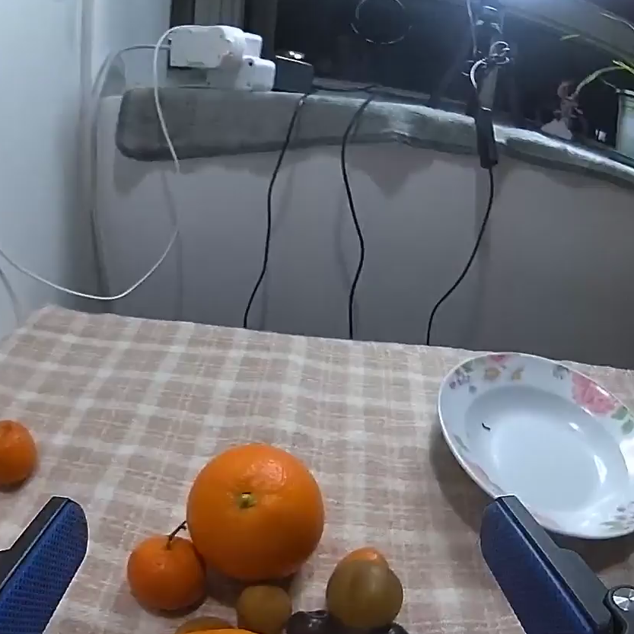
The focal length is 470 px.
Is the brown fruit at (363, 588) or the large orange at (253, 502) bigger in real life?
The large orange.
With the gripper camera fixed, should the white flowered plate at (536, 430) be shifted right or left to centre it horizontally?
Left.
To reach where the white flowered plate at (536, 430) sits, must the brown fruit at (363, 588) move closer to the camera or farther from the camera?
Farther.
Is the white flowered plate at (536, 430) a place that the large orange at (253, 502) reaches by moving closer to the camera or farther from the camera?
Farther.
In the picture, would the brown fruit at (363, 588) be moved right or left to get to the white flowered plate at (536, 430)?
Right.
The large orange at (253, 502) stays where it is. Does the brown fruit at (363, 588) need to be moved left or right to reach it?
Left.
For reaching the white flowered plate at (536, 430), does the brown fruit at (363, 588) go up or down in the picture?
Up.
